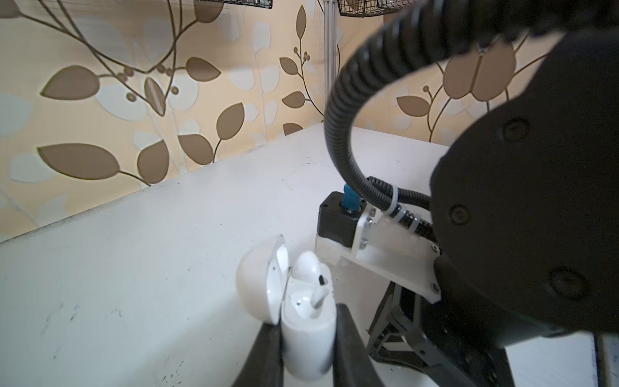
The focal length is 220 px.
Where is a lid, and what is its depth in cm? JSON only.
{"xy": [263, 265], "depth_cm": 8.3}
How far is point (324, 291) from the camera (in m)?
0.085
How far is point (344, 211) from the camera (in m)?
0.158
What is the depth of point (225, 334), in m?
0.233
